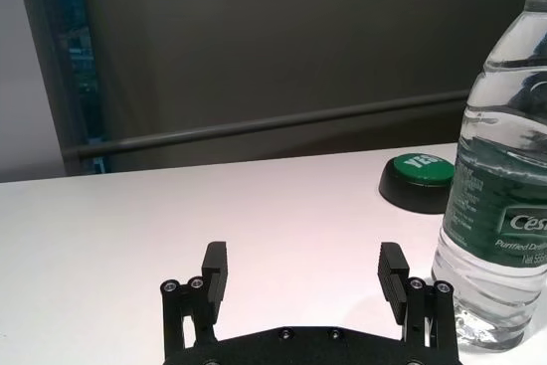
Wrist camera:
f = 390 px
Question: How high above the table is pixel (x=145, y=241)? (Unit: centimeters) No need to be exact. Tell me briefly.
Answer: Pixel (x=145, y=241) is 0 centimeters above the table.

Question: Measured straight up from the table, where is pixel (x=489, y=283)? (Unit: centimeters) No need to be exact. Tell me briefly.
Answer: Pixel (x=489, y=283) is 5 centimeters above the table.

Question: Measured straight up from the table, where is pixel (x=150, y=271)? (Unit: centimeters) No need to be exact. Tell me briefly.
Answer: Measured up from the table, pixel (x=150, y=271) is at 0 centimeters.

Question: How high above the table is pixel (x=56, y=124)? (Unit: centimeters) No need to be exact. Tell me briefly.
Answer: Pixel (x=56, y=124) is 6 centimeters above the table.

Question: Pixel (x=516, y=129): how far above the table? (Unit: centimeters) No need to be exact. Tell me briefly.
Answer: Relative to the table, the height of pixel (x=516, y=129) is 15 centimeters.

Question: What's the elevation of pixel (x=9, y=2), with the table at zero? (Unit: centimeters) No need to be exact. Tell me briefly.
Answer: Relative to the table, the height of pixel (x=9, y=2) is 20 centimeters.

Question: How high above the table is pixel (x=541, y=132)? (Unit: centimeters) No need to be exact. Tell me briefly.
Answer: Relative to the table, the height of pixel (x=541, y=132) is 15 centimeters.

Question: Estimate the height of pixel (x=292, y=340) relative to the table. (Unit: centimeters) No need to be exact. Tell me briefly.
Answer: Measured up from the table, pixel (x=292, y=340) is at 13 centimeters.

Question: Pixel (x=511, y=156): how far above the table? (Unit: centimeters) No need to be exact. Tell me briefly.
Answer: Measured up from the table, pixel (x=511, y=156) is at 13 centimeters.

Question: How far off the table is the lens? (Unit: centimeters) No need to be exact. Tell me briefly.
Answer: The lens's height over the table is 21 centimeters.

